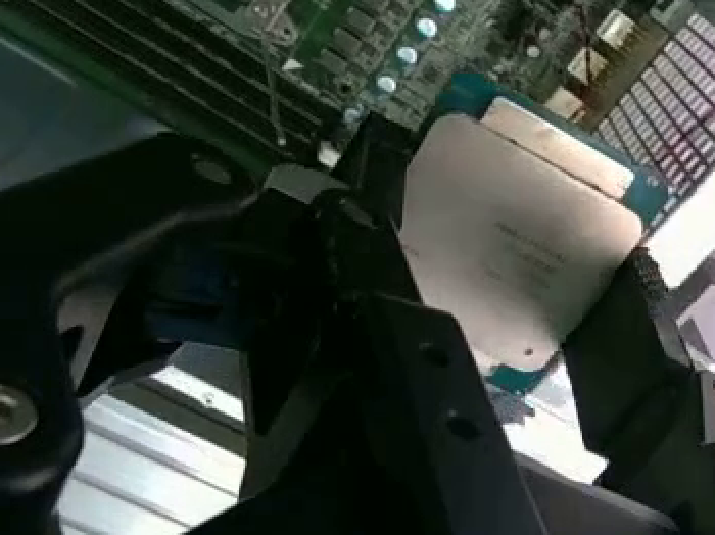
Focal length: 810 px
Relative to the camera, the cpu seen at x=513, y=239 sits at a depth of 5.6 inches.
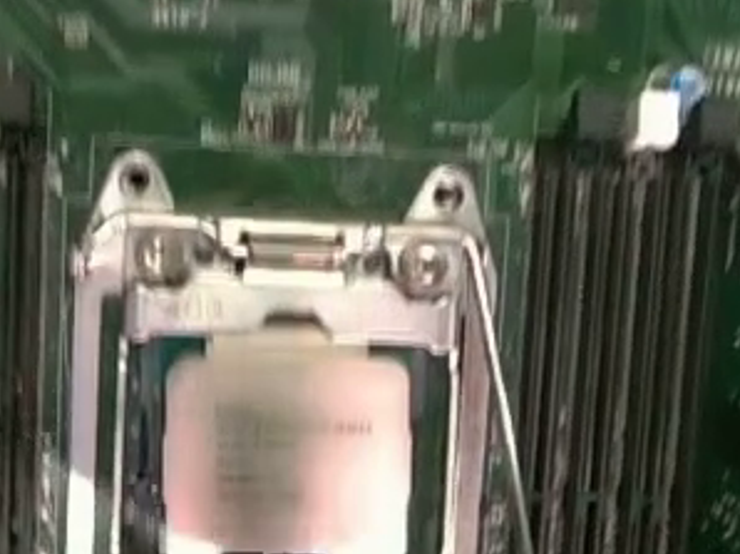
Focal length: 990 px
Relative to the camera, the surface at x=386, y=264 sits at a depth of 7.0 inches.
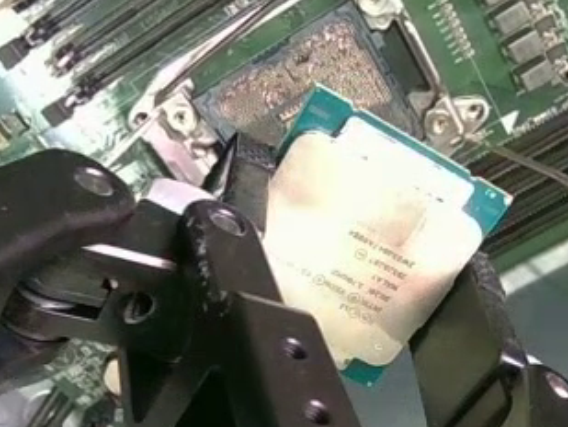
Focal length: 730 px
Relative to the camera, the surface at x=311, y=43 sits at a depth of 9.1 inches.
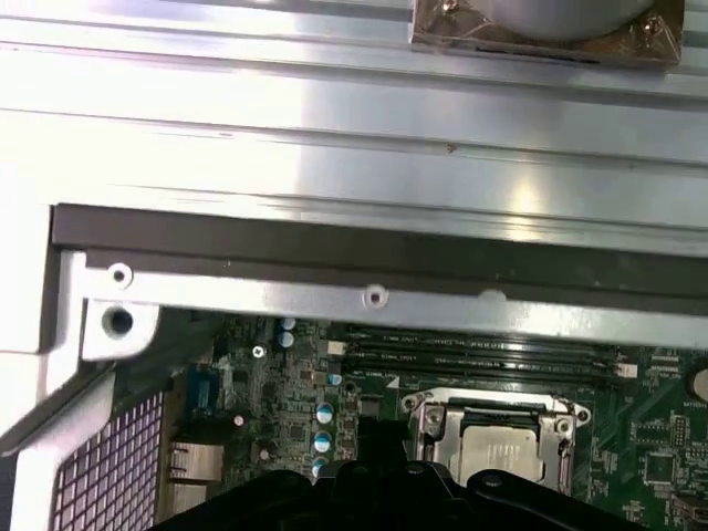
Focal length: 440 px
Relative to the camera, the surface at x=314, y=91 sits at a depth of 10.3 inches.
